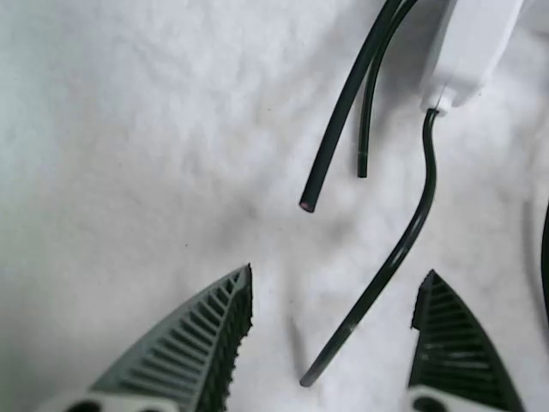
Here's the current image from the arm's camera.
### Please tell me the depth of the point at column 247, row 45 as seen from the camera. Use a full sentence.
The distance from the camera to the point at column 247, row 45 is 154 mm.

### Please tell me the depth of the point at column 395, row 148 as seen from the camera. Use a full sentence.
The distance from the camera to the point at column 395, row 148 is 151 mm.

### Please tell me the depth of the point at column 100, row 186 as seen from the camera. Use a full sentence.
The distance from the camera to the point at column 100, row 186 is 161 mm.

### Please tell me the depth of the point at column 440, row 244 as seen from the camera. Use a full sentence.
The distance from the camera to the point at column 440, row 244 is 150 mm.

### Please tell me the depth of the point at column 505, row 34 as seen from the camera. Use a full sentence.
The distance from the camera to the point at column 505, row 34 is 117 mm.

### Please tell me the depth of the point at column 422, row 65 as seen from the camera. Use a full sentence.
The distance from the camera to the point at column 422, row 65 is 149 mm.

